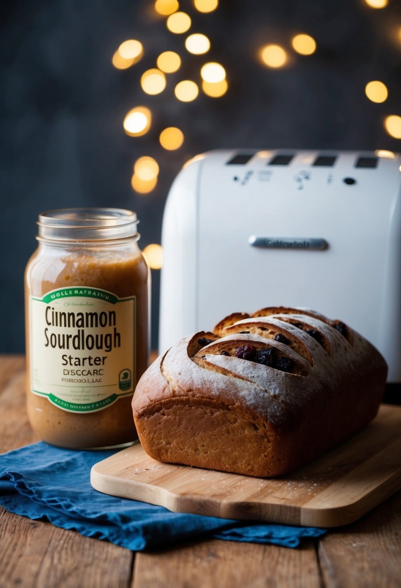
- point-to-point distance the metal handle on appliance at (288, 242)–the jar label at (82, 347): 7.5 inches.
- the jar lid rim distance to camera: 31.9 inches.
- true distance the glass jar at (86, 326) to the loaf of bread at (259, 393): 5.6 inches.
